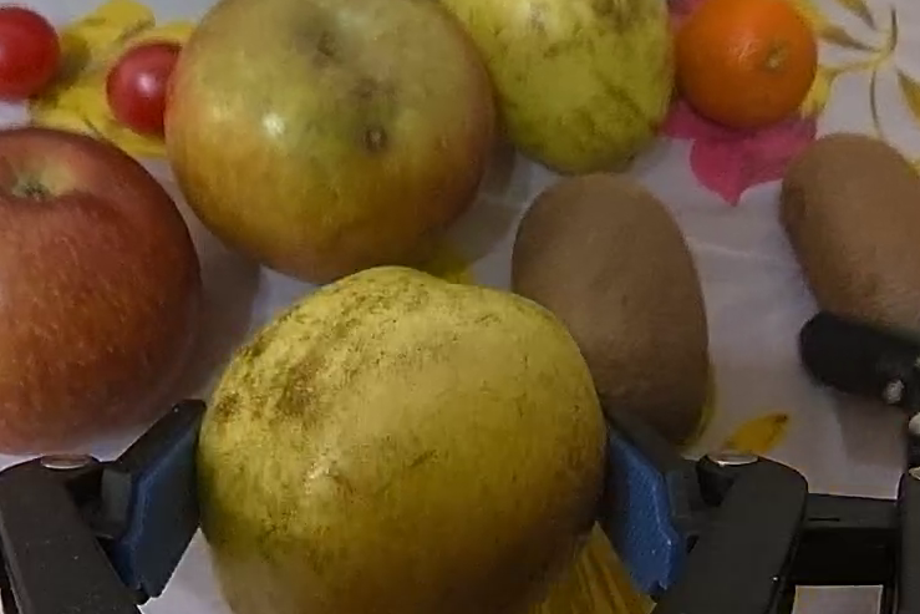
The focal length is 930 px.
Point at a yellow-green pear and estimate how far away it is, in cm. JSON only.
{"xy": [398, 465], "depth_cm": 10.5}
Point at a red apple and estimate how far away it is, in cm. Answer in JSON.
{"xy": [37, 290], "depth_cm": 14.6}
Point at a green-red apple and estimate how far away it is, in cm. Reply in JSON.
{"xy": [330, 116], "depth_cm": 17.3}
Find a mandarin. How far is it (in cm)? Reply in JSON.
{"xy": [747, 56], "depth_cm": 23.6}
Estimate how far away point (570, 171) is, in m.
0.232
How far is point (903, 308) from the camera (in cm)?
20.1
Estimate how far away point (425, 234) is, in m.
0.188
